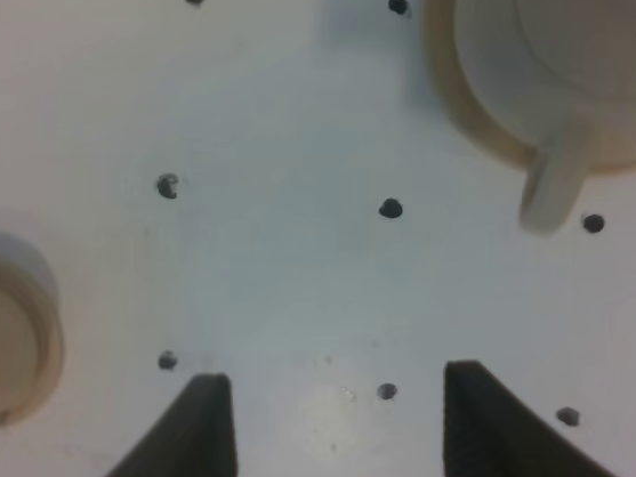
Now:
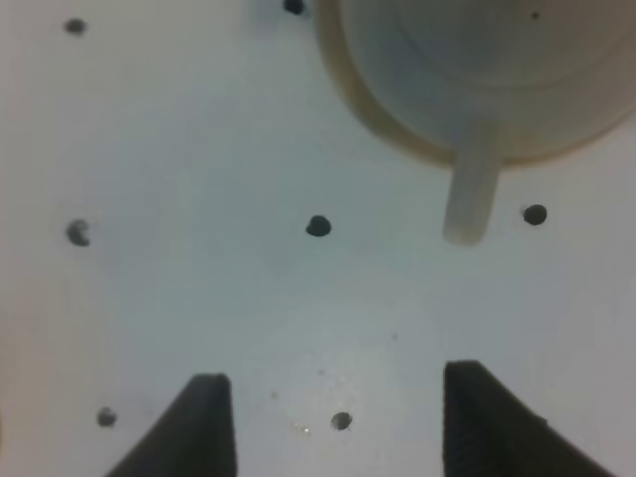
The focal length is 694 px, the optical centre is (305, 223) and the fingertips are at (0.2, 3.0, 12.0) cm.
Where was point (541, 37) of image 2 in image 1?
out of view
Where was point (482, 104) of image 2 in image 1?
[580, 107]
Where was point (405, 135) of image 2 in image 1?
[491, 132]
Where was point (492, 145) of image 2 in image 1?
[584, 145]
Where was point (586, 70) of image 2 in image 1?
out of view
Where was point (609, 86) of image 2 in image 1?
out of view
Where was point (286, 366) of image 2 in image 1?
[341, 335]
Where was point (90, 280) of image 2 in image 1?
[171, 231]
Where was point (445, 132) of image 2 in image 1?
[541, 130]
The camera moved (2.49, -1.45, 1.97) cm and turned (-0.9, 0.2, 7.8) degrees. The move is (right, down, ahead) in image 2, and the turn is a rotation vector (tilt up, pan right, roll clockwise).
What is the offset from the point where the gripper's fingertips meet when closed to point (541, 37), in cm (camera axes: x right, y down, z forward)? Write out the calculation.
Same point in image 1: out of view, so can't triangulate
Estimated depth ~ 15.0 cm
Right of the camera = (x - centre x) * depth / focal length = (541 - 305) * 15.0 / 694 = 5.1 cm
Down from the camera = (y - centre y) * depth / focal length = (37 - 223) * 15.0 / 694 = -4.0 cm
From the fingertips = (right, down, depth) - fingertips = (5.1, -4.0, 15.0) - (0.2, 3.0, 12.0) = (4.9, -7.0, 3.0) cm
Would closing now pinch that exact spot? no
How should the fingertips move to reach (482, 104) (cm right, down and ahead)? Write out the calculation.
Same point in image 1: (580, 107)
Lens distortion: small
Corrected for the turn = (580, 107) rotated by (0.9, -0.2, -7.8) degrees = (559, 60)
Shift in x = 559 - 482 = 77 px
Pixels from centre = 559 - 305 = 254 px
Depth = (focal length * move right - pixels from centre * move ahead) / shift = (694 * 2.49 - 254 * 1.97) / 77 = (1728.06 - 500.38) / 77 = 1227.68 / 77 = 15.9 cm
Right of the camera = (x - centre x) * depth / focal length = (482 - 305) * 15.9 / 694 = 4.1 cm
Down from the camera = (y - centre y) * depth / focal length = (104 - 223) * 15.9 / 694 = -2.7 cm
From the fingertips = (right, down, depth) - fingertips = (4.1, -2.7, 15.9) - (0.2, 3.0, 12.0) = (3.9, -5.7, 3.9) cm
Would closing now pinch that exact spot? no
